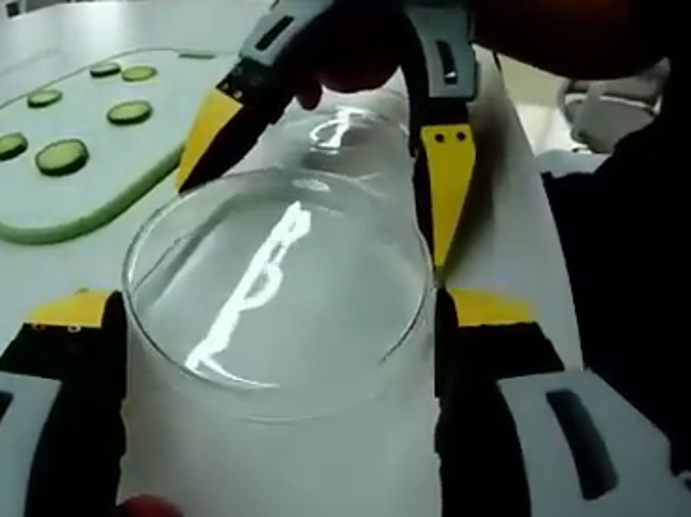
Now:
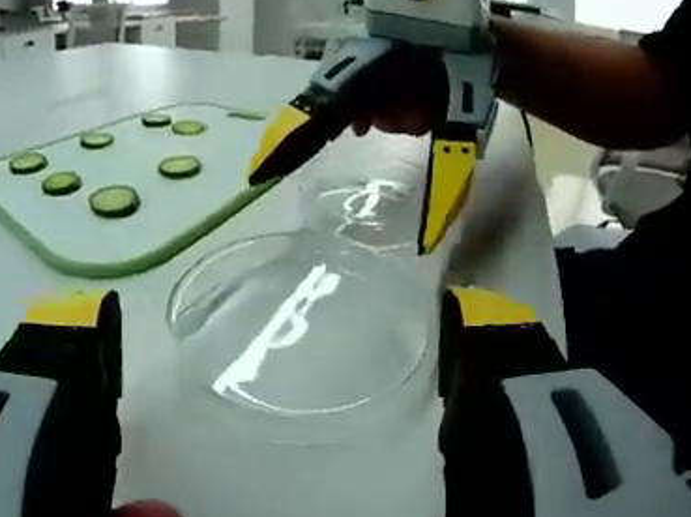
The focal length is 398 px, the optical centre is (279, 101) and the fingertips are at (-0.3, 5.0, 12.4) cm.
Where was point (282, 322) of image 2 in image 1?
[256, 275]
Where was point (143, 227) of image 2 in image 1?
[92, 182]
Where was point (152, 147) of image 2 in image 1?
[101, 97]
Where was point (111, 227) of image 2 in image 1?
[59, 186]
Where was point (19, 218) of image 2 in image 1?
out of view
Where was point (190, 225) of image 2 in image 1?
[142, 172]
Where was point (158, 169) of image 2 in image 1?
[106, 118]
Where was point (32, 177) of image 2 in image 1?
out of view
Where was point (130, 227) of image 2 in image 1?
[78, 184]
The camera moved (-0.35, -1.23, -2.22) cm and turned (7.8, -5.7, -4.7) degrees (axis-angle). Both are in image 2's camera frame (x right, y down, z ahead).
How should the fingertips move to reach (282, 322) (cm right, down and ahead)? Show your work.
In image 1: (256, 275)
Lens distortion: too large to triangulate
Depth by eye ≈ 15.2 cm
Right of the camera ≈ 0.1 cm
Down from the camera ≈ 9.5 cm
From the fingertips = (right, down, depth) − fingertips = (0.1, 9.5, 15.2) − (-0.3, 5.0, 12.4) = (0.4, 4.5, 2.8) cm
Between the fingers? no
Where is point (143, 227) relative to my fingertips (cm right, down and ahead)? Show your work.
In image 1: (92, 182)
Lens distortion: too large to triangulate
Depth by eye ≈ 21.0 cm
Right of the camera ≈ -7.8 cm
Down from the camera ≈ 7.2 cm
From the fingertips = (right, down, depth) − fingertips = (-7.8, 7.2, 21.0) − (-0.3, 5.0, 12.4) = (-7.5, 2.2, 8.6) cm
Between the fingers? no
